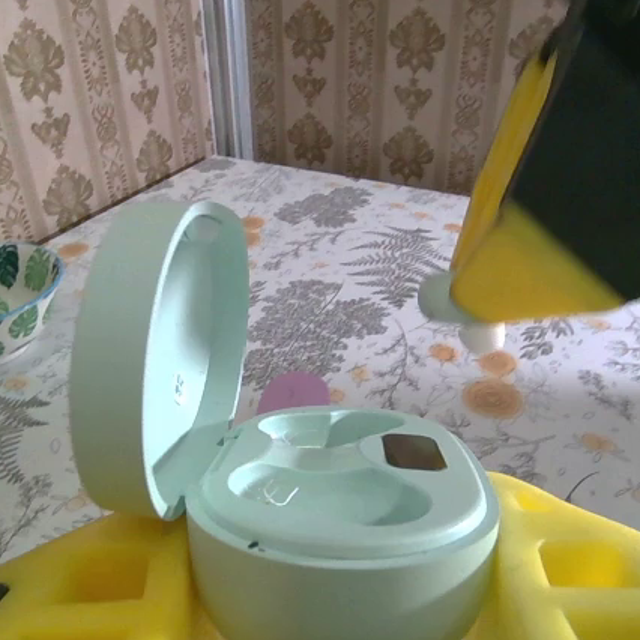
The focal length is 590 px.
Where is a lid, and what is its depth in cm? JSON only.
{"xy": [141, 302], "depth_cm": 5.7}
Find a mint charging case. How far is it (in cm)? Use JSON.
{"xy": [341, 525], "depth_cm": 6.1}
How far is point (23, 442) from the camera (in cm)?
35.0
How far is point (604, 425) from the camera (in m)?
0.37
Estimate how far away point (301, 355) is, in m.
0.43
